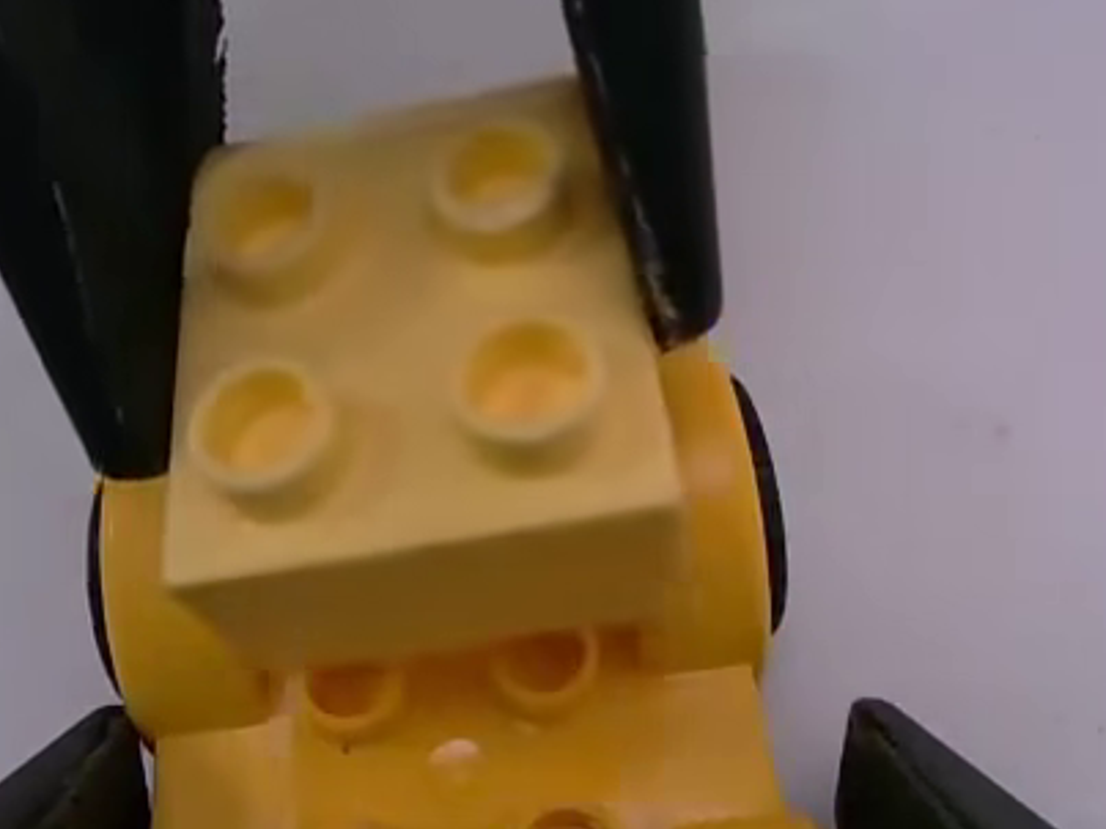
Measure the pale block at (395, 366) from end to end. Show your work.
Physical size ≈ 4.0 cm
Opposite edges: (357, 126), (441, 649)
Size in the image = √((441 - 357)² + (649 - 126)²) = 530 px
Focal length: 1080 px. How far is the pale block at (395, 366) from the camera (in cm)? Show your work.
Distance = focal length × physical size / size in the image = 1080 × 4.0 / 530 = 8.2 cm
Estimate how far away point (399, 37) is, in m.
0.172
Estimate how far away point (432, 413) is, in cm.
7.2
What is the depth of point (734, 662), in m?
0.088
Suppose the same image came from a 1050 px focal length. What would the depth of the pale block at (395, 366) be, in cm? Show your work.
Distance = focal length × physical size / size in the image = 1050 × 4.0 / 530 = 7.9 cm
